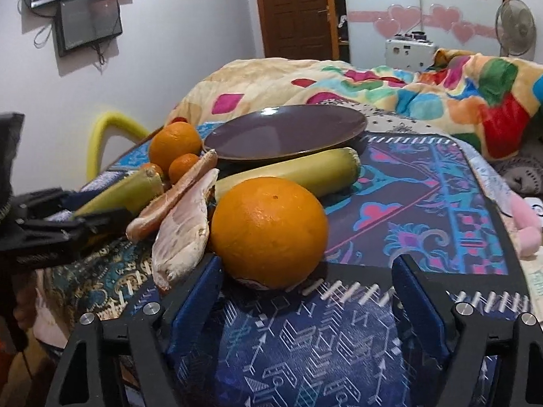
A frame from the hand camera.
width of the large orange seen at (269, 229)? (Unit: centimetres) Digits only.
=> 5.8
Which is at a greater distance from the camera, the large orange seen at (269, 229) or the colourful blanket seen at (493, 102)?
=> colourful blanket
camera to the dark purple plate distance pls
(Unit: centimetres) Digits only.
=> 30.4
